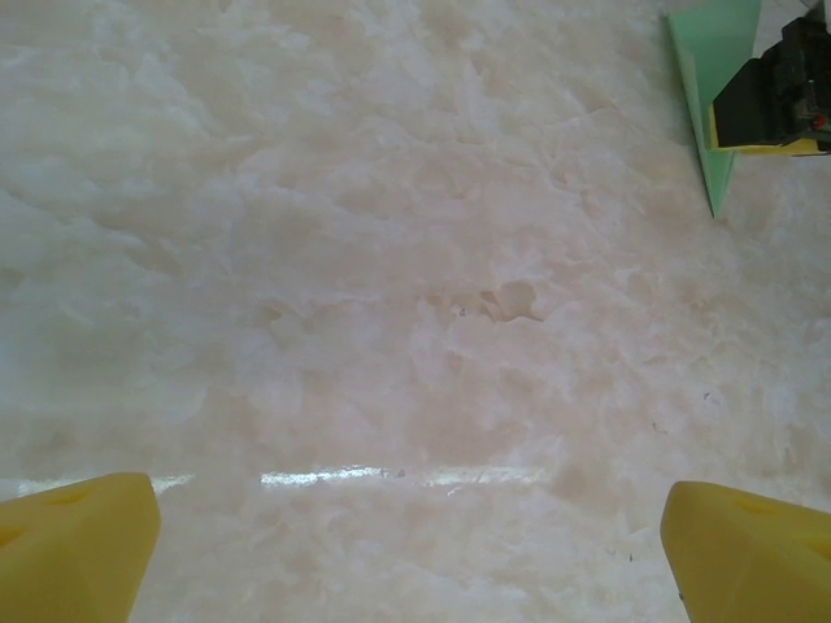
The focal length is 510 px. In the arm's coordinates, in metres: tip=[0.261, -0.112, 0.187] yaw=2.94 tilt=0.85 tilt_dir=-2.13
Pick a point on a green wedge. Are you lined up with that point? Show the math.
Green wedge: at (712, 78)
Where the gripper would land if it went straight down: (278, 493)
Offset right in the image ≈ 0.266 m
Offset up in the image ≈ 0.277 m
Image right, in the arm's axes = (cos(yaw), sin(yaw)) = (cos(2.94), sin(2.94)) = (-0.980, 0.200)
Image up, in the arm's axes = (-sin(yaw), cos(yaw)) = (-0.200, -0.980)
Move = offset right · image right + offset up · image up = 0.266 · (-0.980, 0.200) + 0.277 · (-0.200, -0.980) = (-0.316, -0.218) m
Goal = tip + move = (0.261, -0.112) + (-0.316, -0.218) = (-0.055, -0.330) m
Length of the move = √((-0.316)² + (-0.218)²) = 0.384 m
Lined up (within 0.02 m)? 0.384 ≥ 0.02, so no
